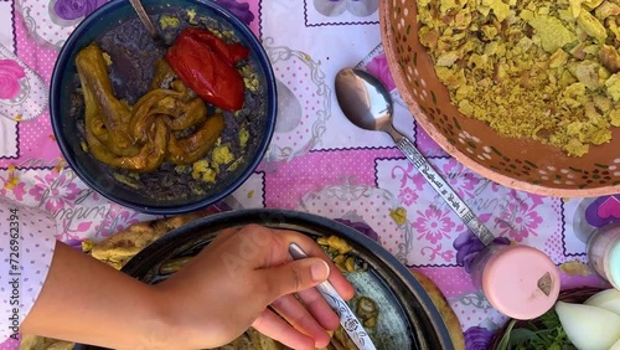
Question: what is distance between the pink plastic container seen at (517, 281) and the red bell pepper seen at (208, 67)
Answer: Around 11.4 in, point to point.

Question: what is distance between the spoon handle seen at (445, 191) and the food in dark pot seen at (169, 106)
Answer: Around 9.2 in, point to point.

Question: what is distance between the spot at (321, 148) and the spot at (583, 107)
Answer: Around 8.3 in, point to point.

